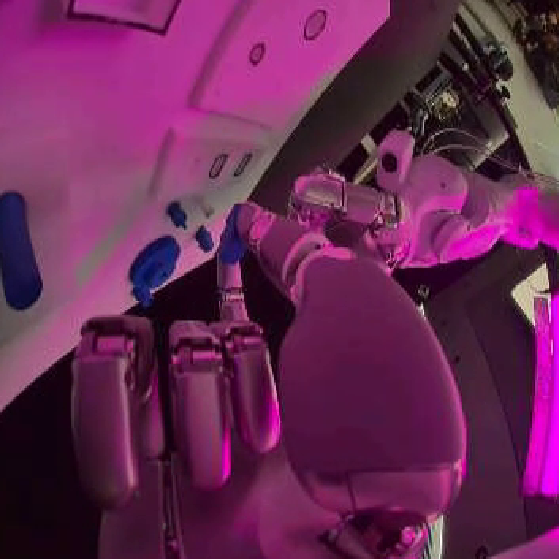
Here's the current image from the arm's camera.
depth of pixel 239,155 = 189 mm
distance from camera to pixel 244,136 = 172 mm
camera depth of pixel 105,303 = 182 mm
